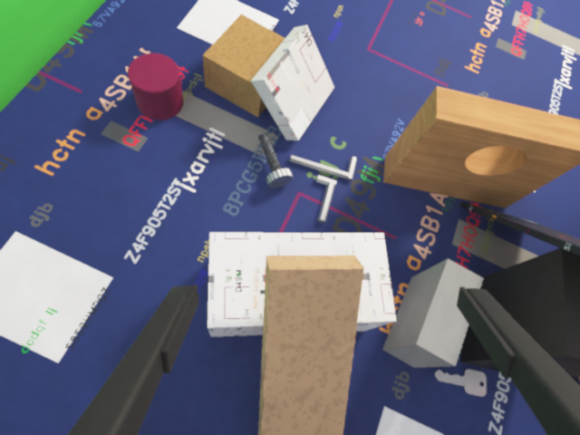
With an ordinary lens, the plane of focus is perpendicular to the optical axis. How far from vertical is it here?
approx. 67°
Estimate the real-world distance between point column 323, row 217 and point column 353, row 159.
approx. 71 mm
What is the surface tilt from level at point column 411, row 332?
approx. 90°
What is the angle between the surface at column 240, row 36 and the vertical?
approx. 90°
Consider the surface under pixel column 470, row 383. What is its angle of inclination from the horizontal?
approx. 0°
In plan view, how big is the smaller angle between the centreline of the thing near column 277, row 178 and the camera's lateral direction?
approx. 70°
